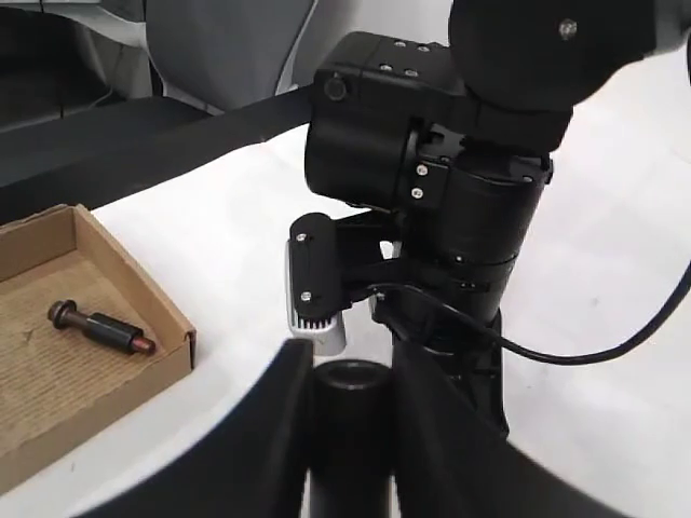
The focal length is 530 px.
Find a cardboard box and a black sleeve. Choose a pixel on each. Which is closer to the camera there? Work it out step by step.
Cardboard box: pixel (134, 270), depth ≈ 35.1 cm
Black sleeve: pixel (348, 442), depth ≈ 10.2 cm
Depths: 10.2 < 35.1
Answer: black sleeve
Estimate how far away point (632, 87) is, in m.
0.636
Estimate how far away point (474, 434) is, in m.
0.079
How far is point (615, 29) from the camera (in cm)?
17.1
